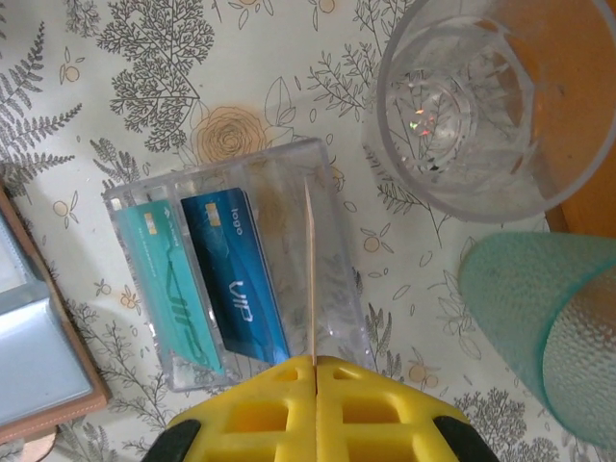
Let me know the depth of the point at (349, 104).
~20.6 centimetres
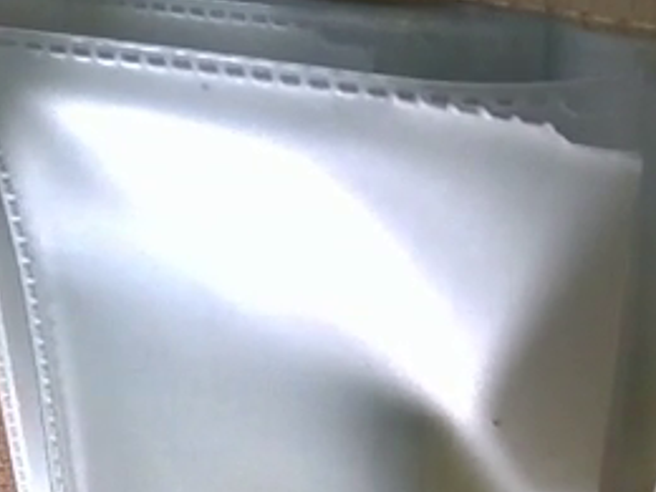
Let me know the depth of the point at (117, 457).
~12.6 centimetres
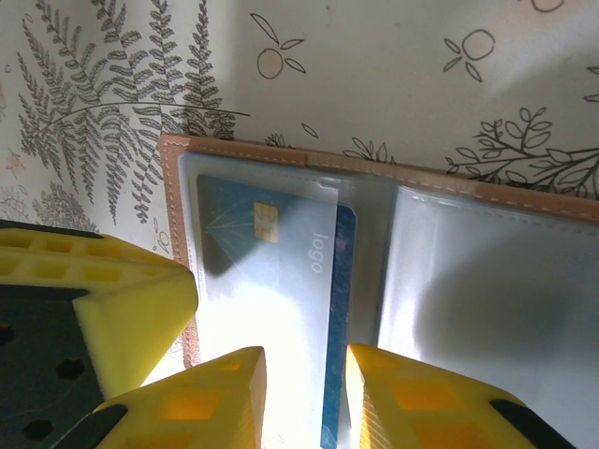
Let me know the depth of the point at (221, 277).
~12.7 centimetres
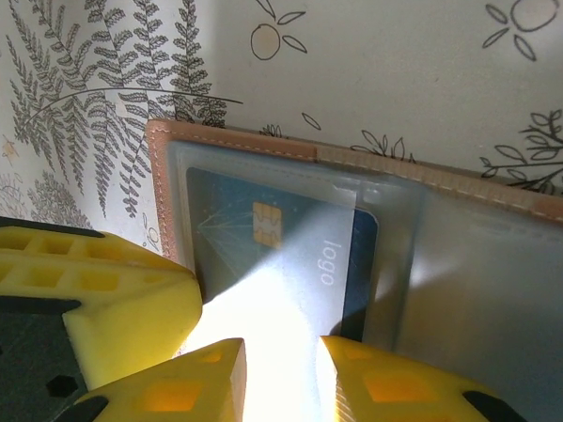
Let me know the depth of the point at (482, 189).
~6.6 centimetres
